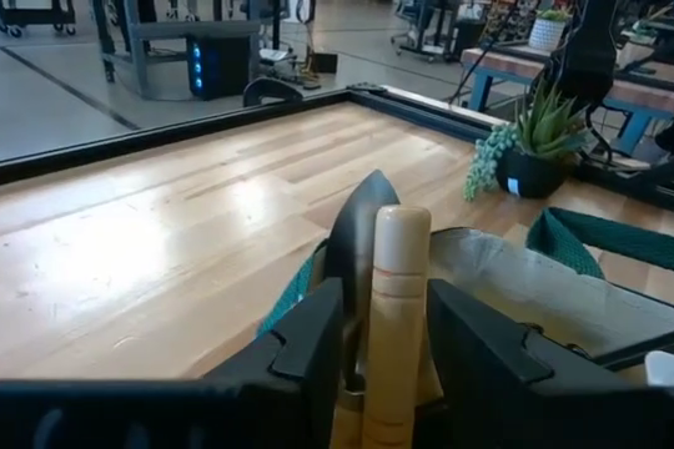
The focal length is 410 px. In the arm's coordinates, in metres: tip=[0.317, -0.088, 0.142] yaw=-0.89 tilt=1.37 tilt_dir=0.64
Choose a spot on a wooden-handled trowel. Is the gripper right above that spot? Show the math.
Wooden-handled trowel: at (396, 293)
Going straight down, the gripper lands at: (383, 298)
Gap right in the picture ≈ 0.001 m
Gap up in the picture ≈ -0.005 m
Picture right, in the arm's axes = (cos(yaw), sin(yaw)) = (cos(-0.89), sin(-0.89)) = (0.629, -0.777)
Picture up, in the arm's axes = (-sin(yaw), cos(yaw)) = (0.777, 0.629)
Move = gap right * picture right + gap up * picture up = 0.001 * (0.629, -0.777) + (-0.005) * (0.777, 0.629) = (-0.003, -0.004) m
Goal = tip + move = (0.317, -0.088) + (-0.003, -0.004) = (0.314, -0.092) m
Distance to move = sqrt((-0.003)^2 + (-0.004)^2) = 0.005 m
Lined up (within 0.02 m)? 0.005 < 0.02, so yes
